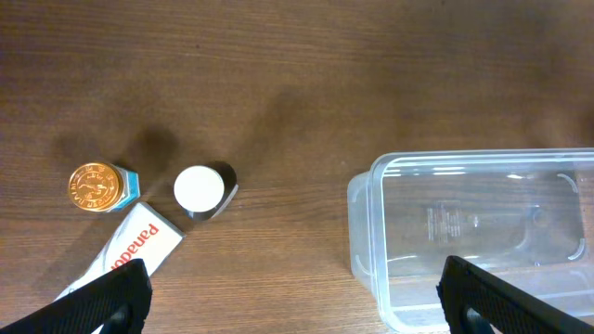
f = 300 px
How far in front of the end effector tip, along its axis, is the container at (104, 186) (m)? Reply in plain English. Along the gripper's pointing direction, the container at (104, 186) lies ahead of the fingertips by 0.136 meters.
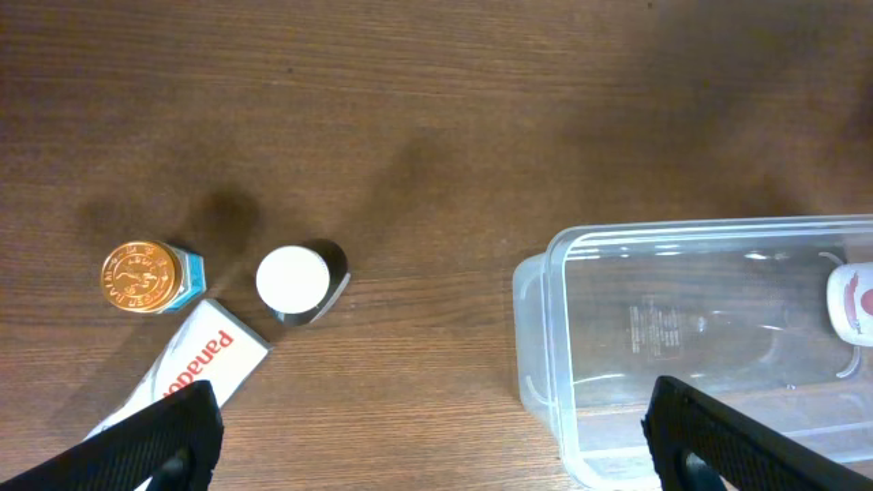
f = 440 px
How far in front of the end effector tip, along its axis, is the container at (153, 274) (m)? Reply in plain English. Along the gripper's pointing direction, the container at (153, 274) lies ahead of the fingertips by 0.137 meters.
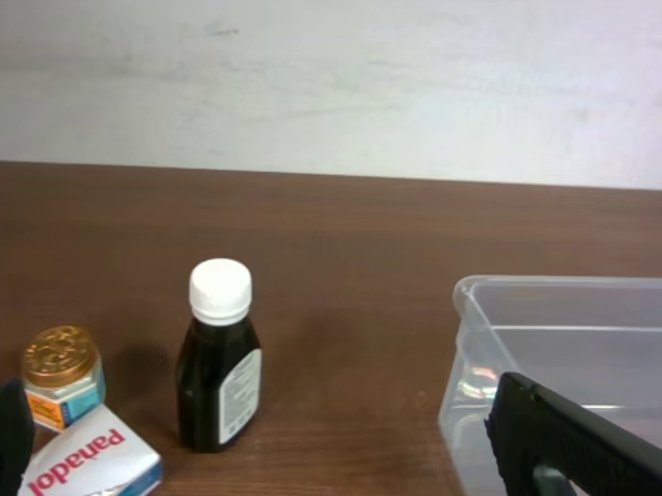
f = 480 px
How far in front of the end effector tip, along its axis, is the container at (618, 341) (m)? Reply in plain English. Along the gripper's pointing direction, the container at (618, 341) lies ahead of the fingertips by 0.155 meters.
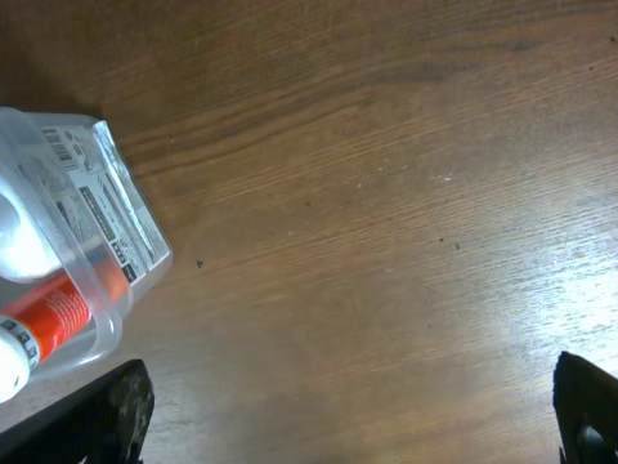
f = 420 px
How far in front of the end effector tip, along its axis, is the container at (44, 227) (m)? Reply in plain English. Along the gripper's pointing direction, the container at (44, 227) lies ahead of the fingertips by 0.092 meters.
